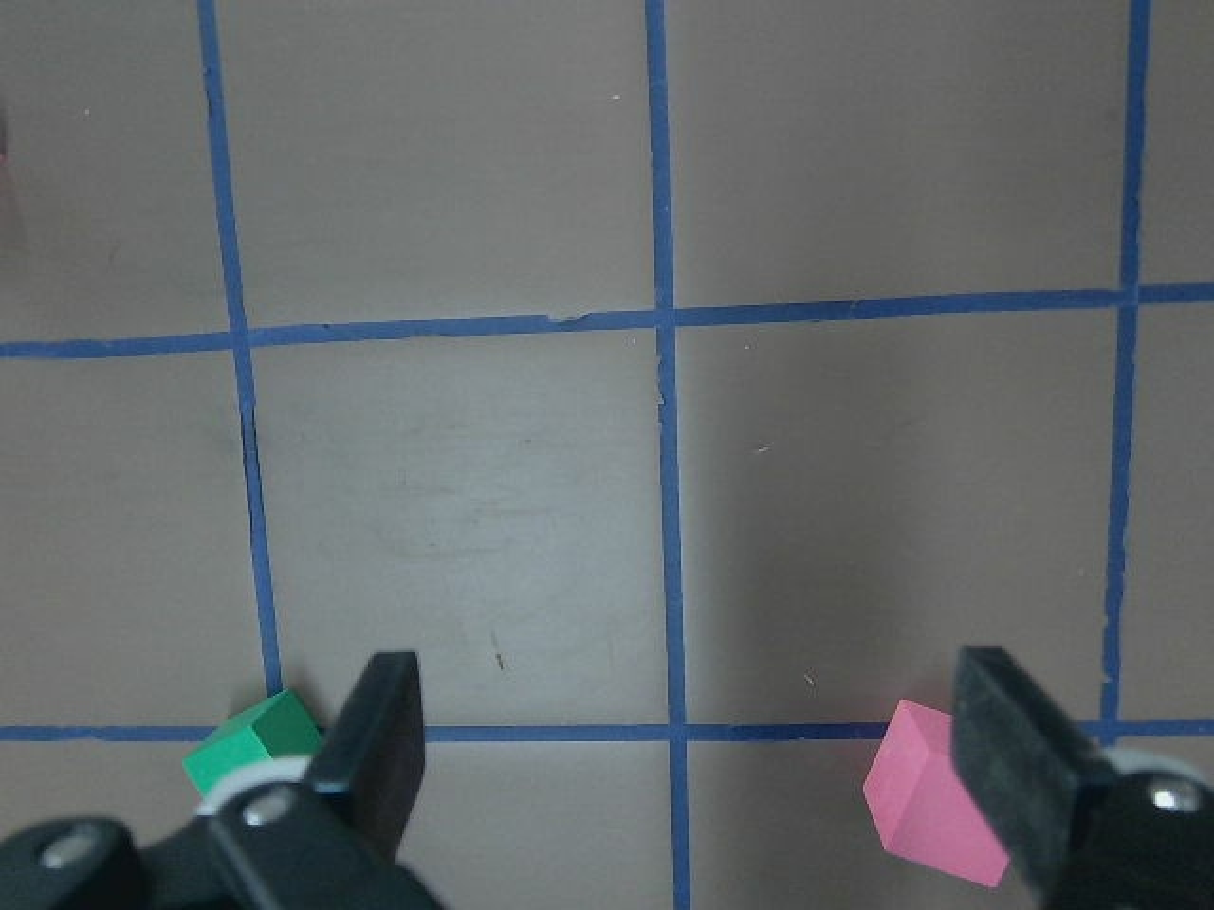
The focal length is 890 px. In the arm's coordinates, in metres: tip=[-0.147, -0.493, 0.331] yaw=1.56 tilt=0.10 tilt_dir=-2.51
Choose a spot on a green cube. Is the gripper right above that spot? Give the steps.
Green cube: pixel (275, 728)
Spot straight below the gripper: (693, 445)
Gap right in the image ≈ -0.237 m
Gap up in the image ≈ -0.158 m
Image right, in the arm's axes = (cos(yaw), sin(yaw)) = (cos(1.56), sin(1.56)) = (0.011, 1.000)
Image up, in the arm's axes = (-sin(yaw), cos(yaw)) = (-1.000, 0.011)
Move = gap right * image right + gap up * image up = -0.237 * (0.011, 1.000) + (-0.158) * (-1.000, 0.011) = (0.155, -0.239) m
Goal = tip + move = (-0.147, -0.493) + (0.155, -0.239) = (0.008, -0.732) m
Length of the move = sqrt(0.155^2 + (-0.239)^2) = 0.285 m
Lined up (within 0.02 m)? 0.285 >= 0.02, so no
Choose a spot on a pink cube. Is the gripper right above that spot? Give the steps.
Pink cube: pixel (930, 819)
Spot straight below the gripper: (693, 445)
Gap right in the image ≈ 0.117 m
Gap up in the image ≈ -0.184 m
Image right, in the arm's axes = (cos(yaw), sin(yaw)) = (cos(1.56), sin(1.56)) = (0.011, 1.000)
Image up, in the arm's axes = (-sin(yaw), cos(yaw)) = (-1.000, 0.011)
Move = gap right * image right + gap up * image up = 0.117 * (0.011, 1.000) + (-0.184) * (-1.000, 0.011) = (0.185, 0.115) m
Goal = tip + move = (-0.147, -0.493) + (0.185, 0.115) = (0.038, -0.378) m
Length of the move = sqrt(0.185^2 + 0.115^2) = 0.218 m
Lined up (within 0.02 m)? 0.218 >= 0.02, so no
